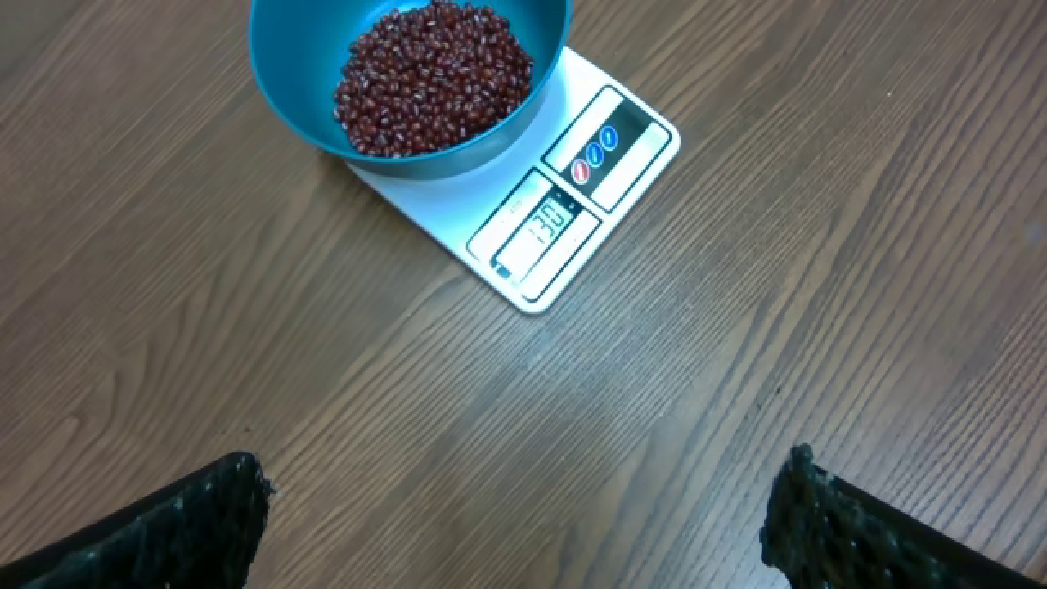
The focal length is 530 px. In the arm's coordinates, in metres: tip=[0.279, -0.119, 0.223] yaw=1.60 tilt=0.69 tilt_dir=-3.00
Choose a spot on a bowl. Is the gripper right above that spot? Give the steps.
Bowl: pixel (287, 67)
Going straight down, the gripper lands at: (557, 439)
Offset right in the image ≈ -0.144 m
Offset up in the image ≈ 0.196 m
Image right, in the arm's axes = (cos(yaw), sin(yaw)) = (cos(1.60), sin(1.60)) = (-0.029, 1.000)
Image up, in the arm's axes = (-sin(yaw), cos(yaw)) = (-1.000, -0.029)
Move = offset right × image right + offset up × image up = -0.144 × (-0.029, 1.000) + 0.196 × (-1.000, -0.029) = (-0.192, -0.150) m
Target = tip + move = (0.279, -0.119) + (-0.192, -0.150) = (0.087, -0.269) m
Length of the move = √((-0.192)² + (-0.150)²) = 0.244 m
Lined up (within 0.02 m)? 0.244 ≥ 0.02, so no
